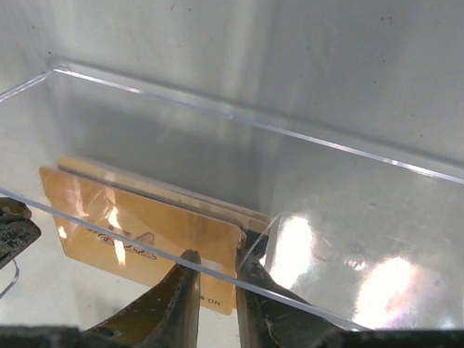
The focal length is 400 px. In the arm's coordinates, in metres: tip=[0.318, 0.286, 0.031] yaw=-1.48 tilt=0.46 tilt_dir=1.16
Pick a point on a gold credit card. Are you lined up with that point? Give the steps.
Gold credit card: pixel (154, 222)
Spot straight below the gripper: (217, 258)
Gap right in the picture: about -0.024 m
Gap up in the picture: about 0.011 m
Picture right, in the arm's axes = (cos(yaw), sin(yaw)) = (cos(-1.48), sin(-1.48)) = (0.091, -0.996)
Picture up, in the arm's axes = (-sin(yaw), cos(yaw)) = (0.996, 0.091)
Move = gap right * picture right + gap up * picture up = -0.024 * (0.091, -0.996) + 0.011 * (0.996, 0.091) = (0.009, 0.025) m
Goal = tip + move = (0.318, 0.286) + (0.009, 0.025) = (0.327, 0.311) m
Distance to move = sqrt(0.009^2 + 0.025^2) = 0.027 m
Lined up (within 0.02 m)? 0.027 >= 0.02, so no
